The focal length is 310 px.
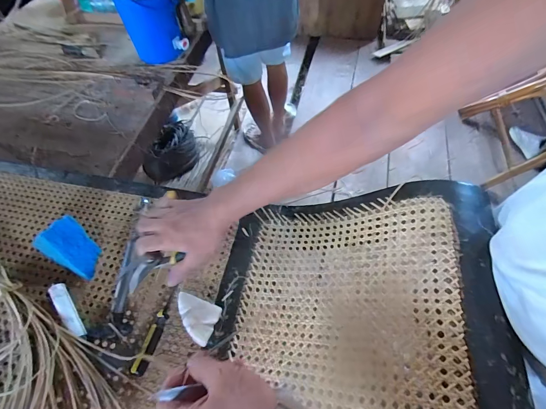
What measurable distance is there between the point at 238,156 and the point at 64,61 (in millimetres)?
832

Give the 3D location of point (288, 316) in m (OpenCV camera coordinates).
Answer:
(0.023, 0.161, 0.448)

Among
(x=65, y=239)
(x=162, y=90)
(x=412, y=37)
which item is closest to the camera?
(x=65, y=239)

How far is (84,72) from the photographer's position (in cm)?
97.5

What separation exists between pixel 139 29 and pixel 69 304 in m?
0.82

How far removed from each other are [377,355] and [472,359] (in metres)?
0.10

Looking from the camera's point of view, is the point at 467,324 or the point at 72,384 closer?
the point at 467,324

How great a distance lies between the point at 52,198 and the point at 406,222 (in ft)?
2.08

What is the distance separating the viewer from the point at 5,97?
3.044 feet

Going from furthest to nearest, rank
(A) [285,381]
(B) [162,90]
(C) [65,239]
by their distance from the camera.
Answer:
1. (B) [162,90]
2. (C) [65,239]
3. (A) [285,381]

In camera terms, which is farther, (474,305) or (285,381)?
(285,381)

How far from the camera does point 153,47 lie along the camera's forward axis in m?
1.00

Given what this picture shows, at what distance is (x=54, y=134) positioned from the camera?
83.9 centimetres

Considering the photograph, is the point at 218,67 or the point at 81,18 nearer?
the point at 81,18

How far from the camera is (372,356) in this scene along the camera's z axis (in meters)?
0.37

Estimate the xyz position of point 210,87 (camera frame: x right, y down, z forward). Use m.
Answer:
(-0.262, -0.490, 1.302)

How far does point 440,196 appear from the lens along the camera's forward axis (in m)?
0.44

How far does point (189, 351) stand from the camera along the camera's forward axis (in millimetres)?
455

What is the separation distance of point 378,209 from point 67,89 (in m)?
0.98

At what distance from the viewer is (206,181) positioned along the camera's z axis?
5.120ft

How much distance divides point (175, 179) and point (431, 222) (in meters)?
1.27

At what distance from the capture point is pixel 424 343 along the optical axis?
0.35 meters

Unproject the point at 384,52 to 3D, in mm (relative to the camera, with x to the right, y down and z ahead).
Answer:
(692, -942, 1937)
